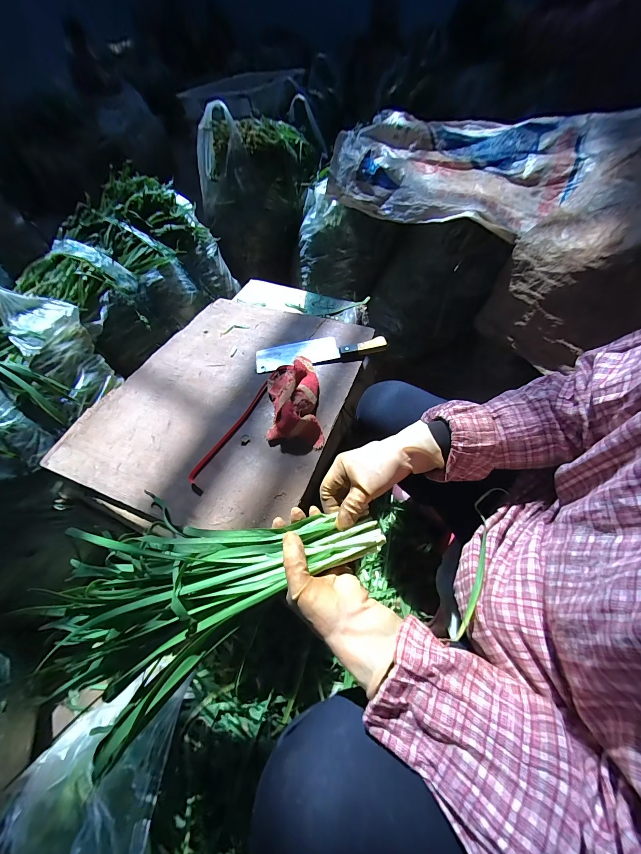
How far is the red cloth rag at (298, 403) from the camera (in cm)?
53.8
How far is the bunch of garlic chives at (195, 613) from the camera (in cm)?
31.8
